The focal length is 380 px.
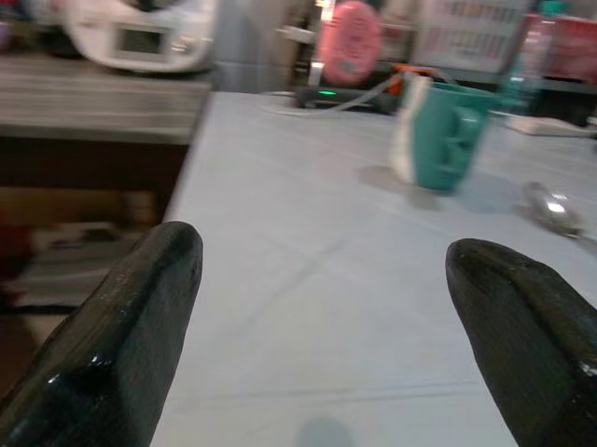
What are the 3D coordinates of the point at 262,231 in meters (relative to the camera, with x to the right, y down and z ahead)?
(-0.029, 0.007, 0.280)

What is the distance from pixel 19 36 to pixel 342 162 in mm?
967

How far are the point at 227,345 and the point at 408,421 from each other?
0.281 feet

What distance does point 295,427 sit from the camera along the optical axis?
5.76 inches

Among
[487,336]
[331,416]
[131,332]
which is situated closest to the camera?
[131,332]

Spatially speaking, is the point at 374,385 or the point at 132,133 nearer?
the point at 374,385

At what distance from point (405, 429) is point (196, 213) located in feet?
0.690

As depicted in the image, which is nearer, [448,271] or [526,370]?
[526,370]

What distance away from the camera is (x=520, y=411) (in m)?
0.069

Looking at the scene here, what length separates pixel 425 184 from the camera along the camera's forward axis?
14.14 inches

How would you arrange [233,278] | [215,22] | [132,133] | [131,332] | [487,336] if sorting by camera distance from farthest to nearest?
1. [215,22]
2. [132,133]
3. [233,278]
4. [487,336]
5. [131,332]

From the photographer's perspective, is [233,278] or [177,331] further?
[233,278]

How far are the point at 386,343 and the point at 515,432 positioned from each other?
123 millimetres

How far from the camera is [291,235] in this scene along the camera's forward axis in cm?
28.0

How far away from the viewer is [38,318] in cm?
90.4

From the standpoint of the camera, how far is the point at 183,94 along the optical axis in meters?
0.688

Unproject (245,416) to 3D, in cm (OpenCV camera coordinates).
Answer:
(-2.2, 7.6, 14.8)

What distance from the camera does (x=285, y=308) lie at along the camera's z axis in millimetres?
207

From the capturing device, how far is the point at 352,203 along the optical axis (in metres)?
0.342

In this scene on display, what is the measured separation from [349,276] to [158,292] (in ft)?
0.595

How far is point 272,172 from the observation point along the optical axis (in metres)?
0.391

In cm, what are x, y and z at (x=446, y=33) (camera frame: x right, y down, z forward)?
(30.6, -39.9, 80.2)

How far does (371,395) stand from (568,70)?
102.2cm
